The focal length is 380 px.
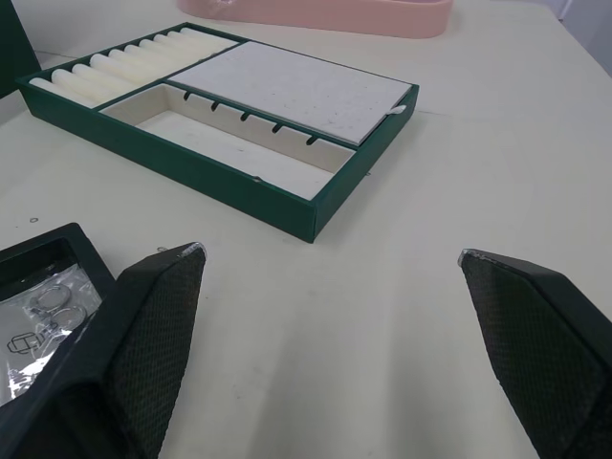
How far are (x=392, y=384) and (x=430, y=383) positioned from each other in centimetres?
1.4

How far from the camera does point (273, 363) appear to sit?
133 mm

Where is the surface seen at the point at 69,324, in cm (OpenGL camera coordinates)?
(-8.2, -3.4, -13.1)

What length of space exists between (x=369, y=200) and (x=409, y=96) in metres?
0.09

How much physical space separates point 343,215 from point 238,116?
0.09m

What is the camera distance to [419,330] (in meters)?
0.15

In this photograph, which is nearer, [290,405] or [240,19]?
[290,405]

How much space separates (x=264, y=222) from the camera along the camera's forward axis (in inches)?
7.28

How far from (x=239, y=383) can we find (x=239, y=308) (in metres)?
0.03

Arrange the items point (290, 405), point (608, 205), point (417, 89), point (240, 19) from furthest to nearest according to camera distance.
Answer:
point (240, 19) > point (417, 89) > point (608, 205) > point (290, 405)

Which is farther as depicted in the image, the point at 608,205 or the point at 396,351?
the point at 608,205

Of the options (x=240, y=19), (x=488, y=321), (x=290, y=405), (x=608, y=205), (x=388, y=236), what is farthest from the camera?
(x=240, y=19)

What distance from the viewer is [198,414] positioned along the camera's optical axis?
0.392 feet

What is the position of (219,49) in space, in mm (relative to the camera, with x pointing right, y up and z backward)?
(-66, 139, -288)

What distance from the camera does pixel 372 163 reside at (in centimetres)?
22.2

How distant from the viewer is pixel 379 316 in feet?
0.49

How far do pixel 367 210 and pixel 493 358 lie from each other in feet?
0.38

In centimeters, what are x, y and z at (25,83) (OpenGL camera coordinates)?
(-16.9, 8.8, -22.6)

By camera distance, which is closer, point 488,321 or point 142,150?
point 488,321

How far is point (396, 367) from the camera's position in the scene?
5.31 inches

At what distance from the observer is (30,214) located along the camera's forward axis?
17.9 centimetres

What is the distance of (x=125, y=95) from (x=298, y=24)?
0.25 metres

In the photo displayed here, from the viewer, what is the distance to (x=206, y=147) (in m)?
0.22
